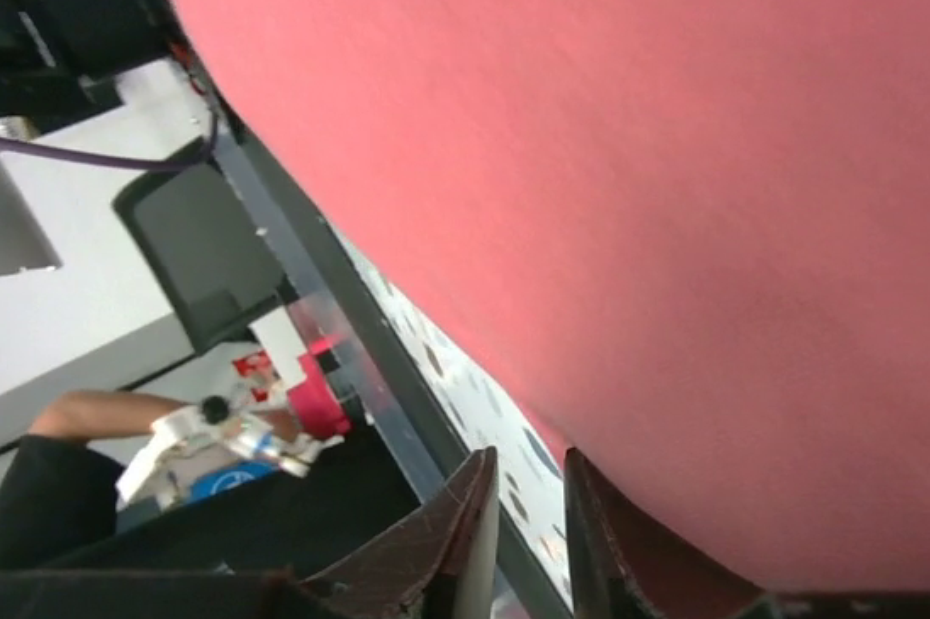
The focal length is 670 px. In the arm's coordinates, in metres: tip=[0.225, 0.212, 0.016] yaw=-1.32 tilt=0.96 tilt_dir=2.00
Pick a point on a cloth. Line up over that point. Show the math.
Cloth: at (744, 223)
Spot straight below the gripper: (565, 442)
Offset right in the image ≈ 0.022 m
Offset up in the image ≈ 0.087 m
Image right, in the arm's axes = (cos(yaw), sin(yaw)) = (cos(-1.32), sin(-1.32)) = (0.248, -0.969)
Image up, in the arm's axes = (-sin(yaw), cos(yaw)) = (0.969, 0.248)
Move = offset right × image right + offset up × image up = 0.022 × (0.248, -0.969) + 0.087 × (0.969, 0.248) = (0.090, 0.000) m
Goal = tip + move = (0.225, 0.212) + (0.090, 0.000) = (0.315, 0.212) m
Distance to move = √(0.090² + 0.000²) = 0.090 m
Lined up to begin with (within 0.02 m)? 0.090 ≥ 0.02, so no
